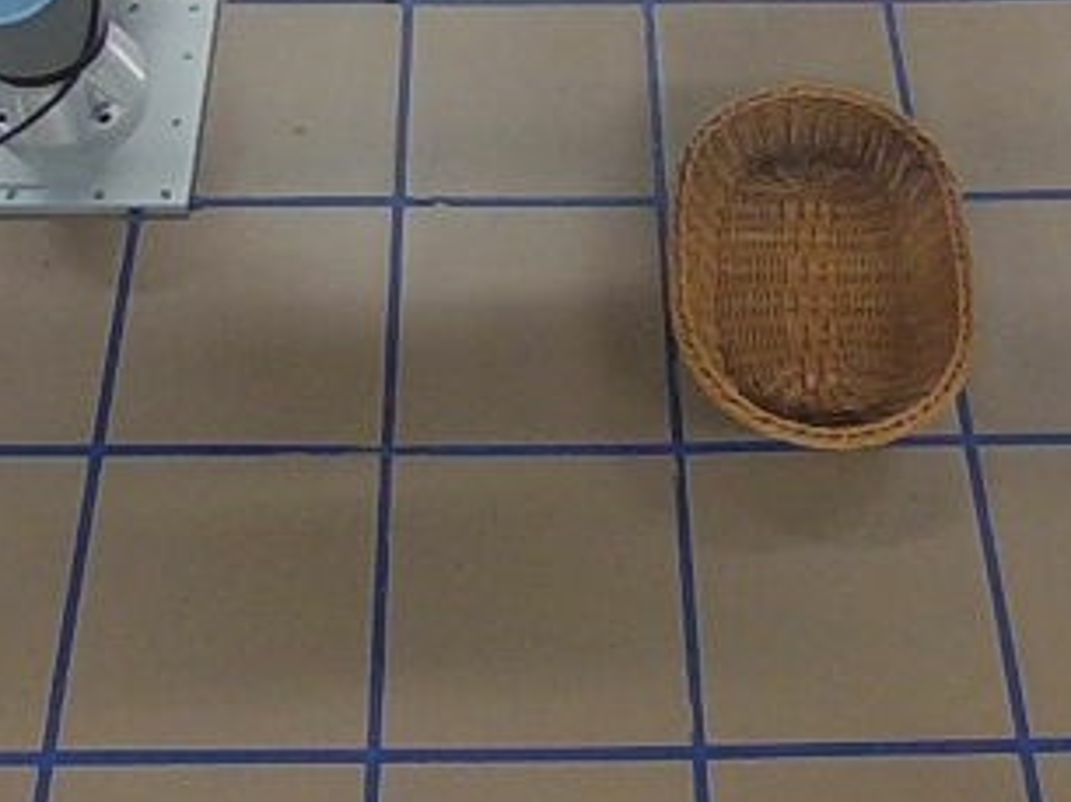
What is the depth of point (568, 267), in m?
1.148
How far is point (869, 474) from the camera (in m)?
1.051
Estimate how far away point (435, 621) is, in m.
0.996
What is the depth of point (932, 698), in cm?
96.2
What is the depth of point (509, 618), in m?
0.995
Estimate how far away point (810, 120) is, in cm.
116.4
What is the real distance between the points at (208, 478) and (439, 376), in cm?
20.6
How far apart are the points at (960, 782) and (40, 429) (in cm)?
76.9
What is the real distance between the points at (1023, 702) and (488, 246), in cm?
56.4
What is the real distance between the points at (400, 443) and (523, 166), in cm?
29.1
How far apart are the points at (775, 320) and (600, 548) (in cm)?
24.7
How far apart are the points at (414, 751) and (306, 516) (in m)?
0.201
